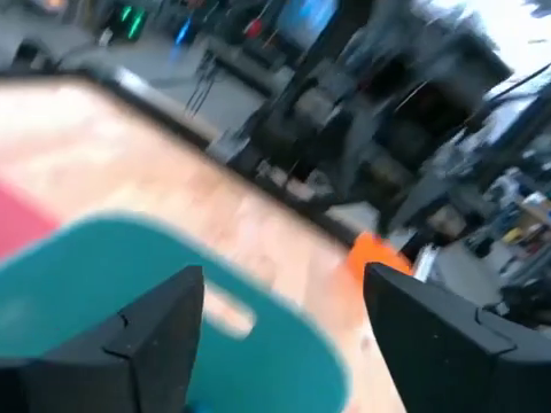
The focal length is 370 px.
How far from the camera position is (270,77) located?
43.26 inches

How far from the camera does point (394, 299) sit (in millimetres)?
89

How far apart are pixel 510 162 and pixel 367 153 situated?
47.7cm

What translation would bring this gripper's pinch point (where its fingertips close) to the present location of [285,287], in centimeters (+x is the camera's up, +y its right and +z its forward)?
(-9.0, 1.1, 39.9)

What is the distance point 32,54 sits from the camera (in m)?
0.61

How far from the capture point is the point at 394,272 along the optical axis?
9.9 cm

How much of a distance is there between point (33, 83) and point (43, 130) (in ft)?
0.51

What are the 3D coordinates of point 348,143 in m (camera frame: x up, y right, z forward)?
(0.047, 0.054, 0.284)

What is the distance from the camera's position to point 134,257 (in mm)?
246

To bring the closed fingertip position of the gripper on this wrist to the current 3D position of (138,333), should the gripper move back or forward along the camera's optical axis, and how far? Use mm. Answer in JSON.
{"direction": "back", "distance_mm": 46}

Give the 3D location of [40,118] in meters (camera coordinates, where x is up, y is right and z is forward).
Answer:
(0.124, -0.331, 0.498)

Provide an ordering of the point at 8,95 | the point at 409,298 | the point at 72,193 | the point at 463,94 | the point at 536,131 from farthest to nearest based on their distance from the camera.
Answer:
the point at 536,131 → the point at 8,95 → the point at 72,193 → the point at 463,94 → the point at 409,298

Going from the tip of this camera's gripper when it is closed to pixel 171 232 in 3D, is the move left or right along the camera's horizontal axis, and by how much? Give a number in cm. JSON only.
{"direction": "left", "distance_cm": 7.2}

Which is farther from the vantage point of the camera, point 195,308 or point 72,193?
point 72,193

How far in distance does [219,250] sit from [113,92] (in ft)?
1.41

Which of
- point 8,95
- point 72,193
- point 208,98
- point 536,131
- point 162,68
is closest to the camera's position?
point 72,193

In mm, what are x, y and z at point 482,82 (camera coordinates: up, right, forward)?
(96, 159, 298)

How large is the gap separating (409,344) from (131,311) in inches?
2.37

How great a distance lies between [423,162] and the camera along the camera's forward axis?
0.30 meters

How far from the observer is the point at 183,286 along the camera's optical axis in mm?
87

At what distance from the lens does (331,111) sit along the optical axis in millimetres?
312

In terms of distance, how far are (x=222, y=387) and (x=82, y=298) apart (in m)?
0.13

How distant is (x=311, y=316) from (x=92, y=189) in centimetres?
31.9

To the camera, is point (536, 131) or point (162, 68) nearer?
point (536, 131)

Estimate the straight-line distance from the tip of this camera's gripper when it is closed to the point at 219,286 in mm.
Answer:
161

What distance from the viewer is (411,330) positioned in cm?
8.2

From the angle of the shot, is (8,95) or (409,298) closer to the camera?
(409,298)
